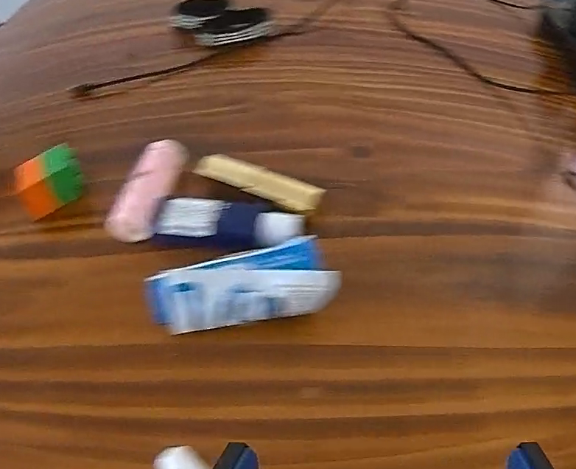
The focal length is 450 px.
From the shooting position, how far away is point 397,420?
0.21 metres

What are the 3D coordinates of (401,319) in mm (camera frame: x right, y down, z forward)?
(63, 47, 244)

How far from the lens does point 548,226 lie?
0.29 m

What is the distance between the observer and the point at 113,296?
0.845 feet

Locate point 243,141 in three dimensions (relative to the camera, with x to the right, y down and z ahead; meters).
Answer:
(-0.035, -0.071, 0.341)

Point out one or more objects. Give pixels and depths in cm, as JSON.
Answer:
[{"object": "blue-and-white crumpled pouch", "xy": [244, 295], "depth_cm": 22.4}, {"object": "white label", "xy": [218, 221], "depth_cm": 26.2}, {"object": "orange-and-green block", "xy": [50, 182], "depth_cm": 28.8}, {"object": "flat tan bar", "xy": [262, 184], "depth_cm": 28.1}, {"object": "pale pink roll", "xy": [146, 192], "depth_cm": 27.7}]

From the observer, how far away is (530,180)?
12.69 inches

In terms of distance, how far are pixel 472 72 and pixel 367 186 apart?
0.736ft

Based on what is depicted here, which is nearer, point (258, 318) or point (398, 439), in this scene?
point (398, 439)

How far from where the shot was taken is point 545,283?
26.0 cm

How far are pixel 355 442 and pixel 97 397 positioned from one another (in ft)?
0.46

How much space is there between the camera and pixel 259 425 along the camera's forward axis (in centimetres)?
20.8

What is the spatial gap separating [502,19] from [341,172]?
1.413 feet

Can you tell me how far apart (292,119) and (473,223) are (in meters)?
0.16

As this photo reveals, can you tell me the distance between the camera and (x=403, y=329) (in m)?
0.24

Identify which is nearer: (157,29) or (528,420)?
(528,420)

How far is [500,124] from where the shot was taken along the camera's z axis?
0.37m

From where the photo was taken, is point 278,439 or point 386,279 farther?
point 386,279
